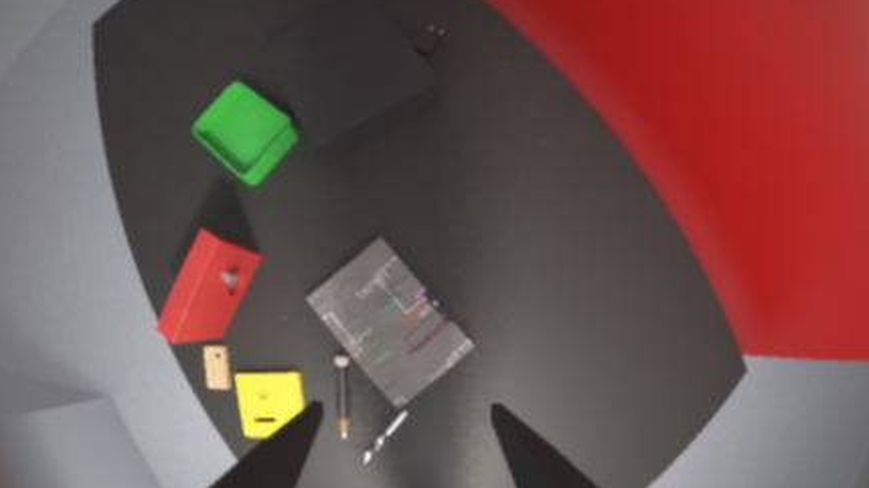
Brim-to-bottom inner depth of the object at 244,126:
1.3 inches
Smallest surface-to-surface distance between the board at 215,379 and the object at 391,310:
5.8 inches
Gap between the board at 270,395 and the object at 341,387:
1.8 inches
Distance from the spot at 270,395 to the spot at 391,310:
8.1 inches
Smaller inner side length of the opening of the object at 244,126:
4.1 inches
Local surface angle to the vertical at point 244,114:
90°
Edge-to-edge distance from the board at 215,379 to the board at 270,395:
0.7 inches
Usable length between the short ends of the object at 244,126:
5.8 inches
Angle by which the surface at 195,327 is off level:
90°
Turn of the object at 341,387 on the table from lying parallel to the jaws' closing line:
89°
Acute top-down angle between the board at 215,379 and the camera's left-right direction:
84°
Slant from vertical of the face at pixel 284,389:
90°
